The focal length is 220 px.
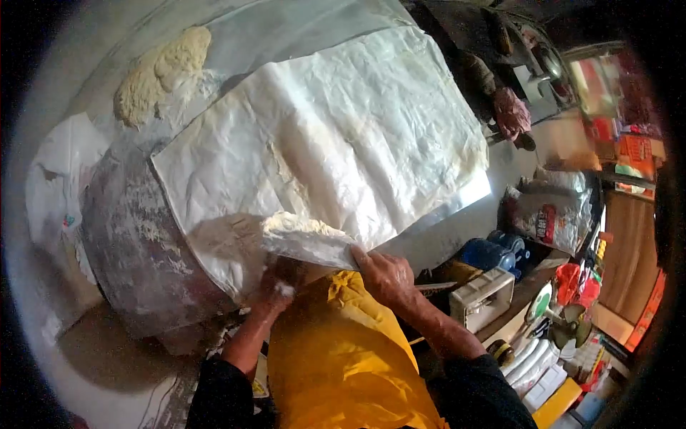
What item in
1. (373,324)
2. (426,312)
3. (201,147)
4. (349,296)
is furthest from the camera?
(349,296)

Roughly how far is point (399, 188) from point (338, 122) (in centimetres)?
20.0

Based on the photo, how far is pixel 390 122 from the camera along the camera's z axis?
0.461 m

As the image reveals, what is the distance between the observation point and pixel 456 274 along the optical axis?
1.159 m

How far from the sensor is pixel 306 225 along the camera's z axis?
0.420 m

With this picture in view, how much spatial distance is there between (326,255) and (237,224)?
0.226m

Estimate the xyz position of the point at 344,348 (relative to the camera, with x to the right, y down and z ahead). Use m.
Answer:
(0.014, 0.247, 0.365)

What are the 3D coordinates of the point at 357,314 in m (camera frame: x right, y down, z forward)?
(0.047, 0.232, 0.490)

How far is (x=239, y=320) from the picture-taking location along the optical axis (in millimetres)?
480

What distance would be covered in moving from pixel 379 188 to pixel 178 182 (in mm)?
476

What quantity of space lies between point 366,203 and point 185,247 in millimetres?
452

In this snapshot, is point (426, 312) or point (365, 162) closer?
point (426, 312)

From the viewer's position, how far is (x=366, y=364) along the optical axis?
320 millimetres

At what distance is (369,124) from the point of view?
454 millimetres

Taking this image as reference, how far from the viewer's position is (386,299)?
14.26 inches

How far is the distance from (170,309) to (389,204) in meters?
0.695

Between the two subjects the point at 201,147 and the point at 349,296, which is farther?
the point at 349,296

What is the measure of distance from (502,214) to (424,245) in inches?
28.47

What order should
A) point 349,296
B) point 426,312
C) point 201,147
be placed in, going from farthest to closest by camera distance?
point 349,296 > point 201,147 > point 426,312

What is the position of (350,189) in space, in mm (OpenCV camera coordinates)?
(27, -58, 456)

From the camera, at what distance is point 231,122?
0.410 m

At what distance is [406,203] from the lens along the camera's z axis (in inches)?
19.04
